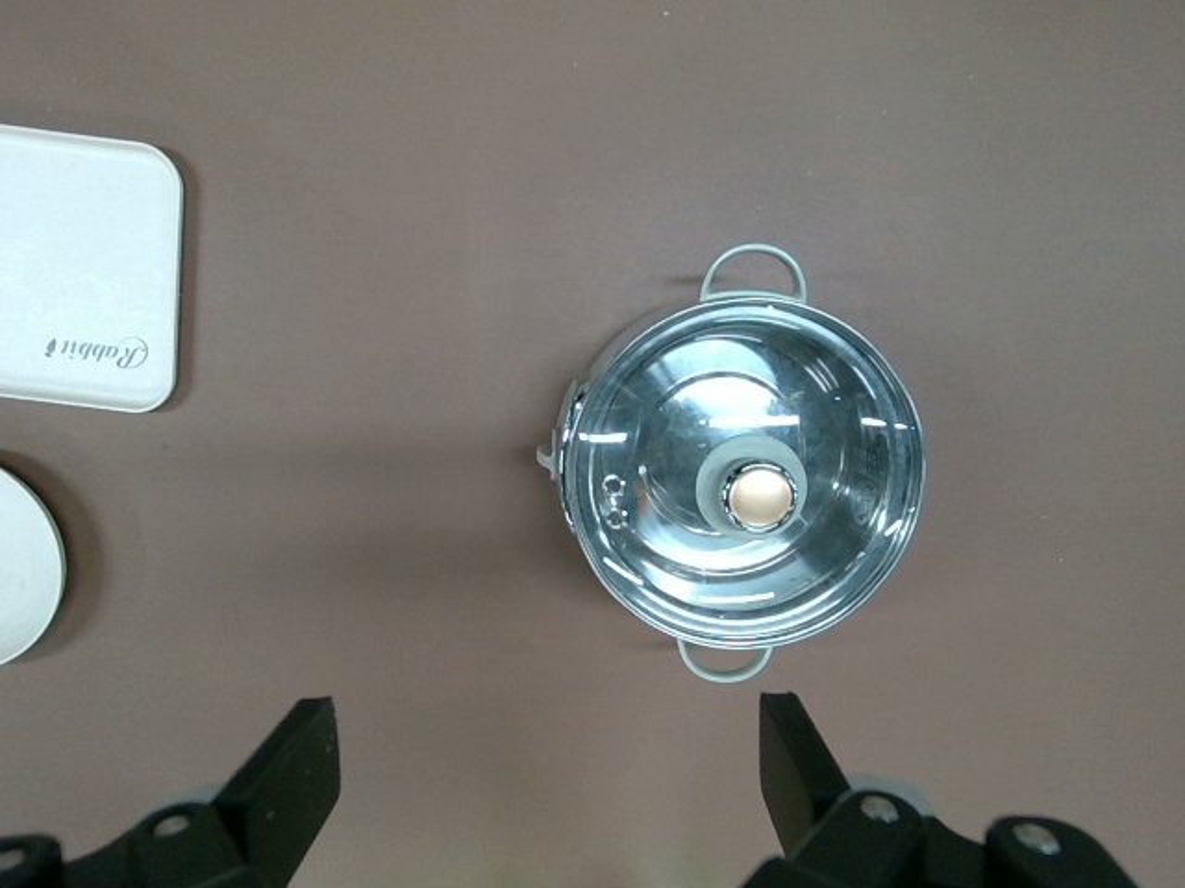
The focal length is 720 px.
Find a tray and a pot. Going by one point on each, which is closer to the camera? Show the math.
Tray: at (87, 204), depth ≈ 58.0 cm
Pot: at (734, 457), depth ≈ 44.2 cm
Depths: 44.2 < 58.0
Answer: pot
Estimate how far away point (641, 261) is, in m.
0.589
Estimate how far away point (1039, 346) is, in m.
0.596
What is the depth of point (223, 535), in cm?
63.2
